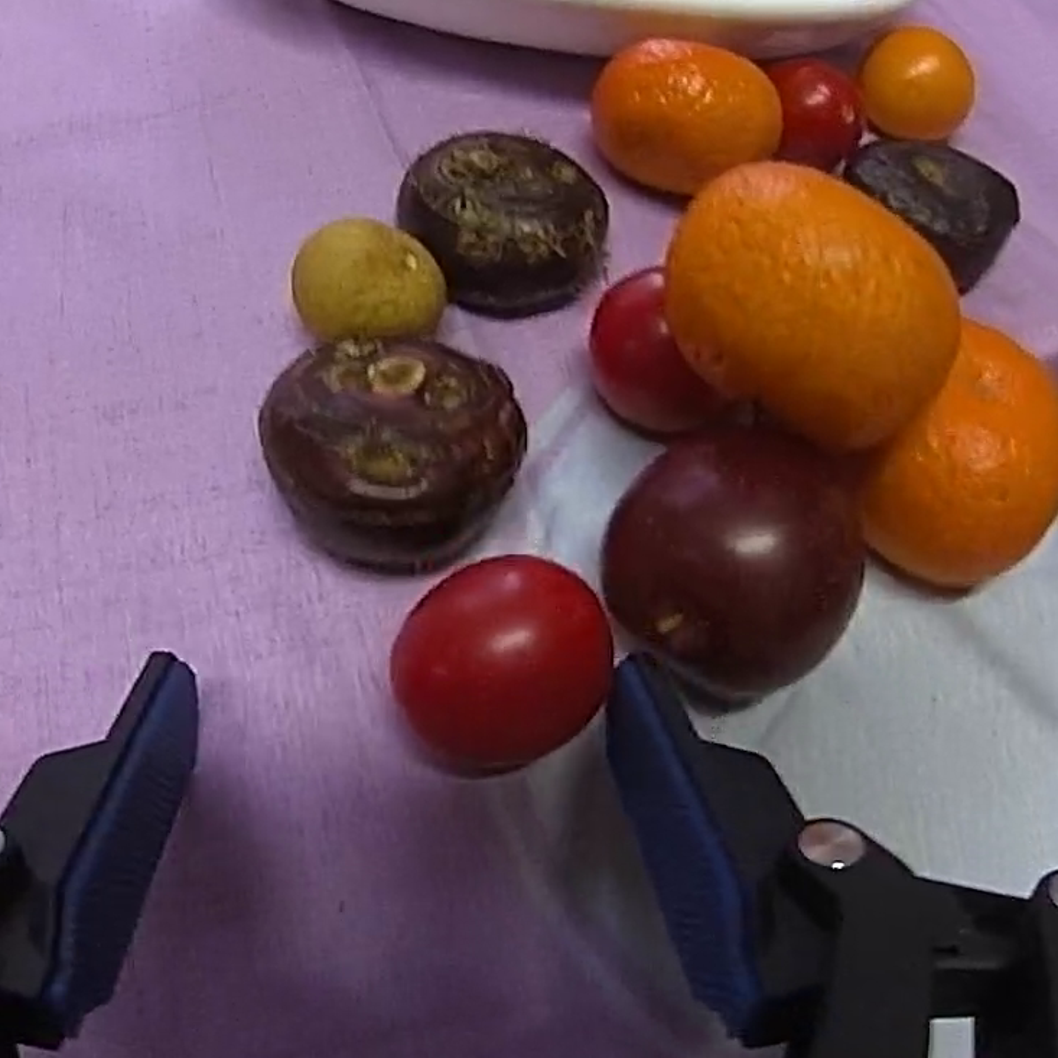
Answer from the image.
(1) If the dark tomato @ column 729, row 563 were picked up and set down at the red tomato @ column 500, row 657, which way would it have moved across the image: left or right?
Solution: left
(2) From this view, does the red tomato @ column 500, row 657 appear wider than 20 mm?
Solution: yes
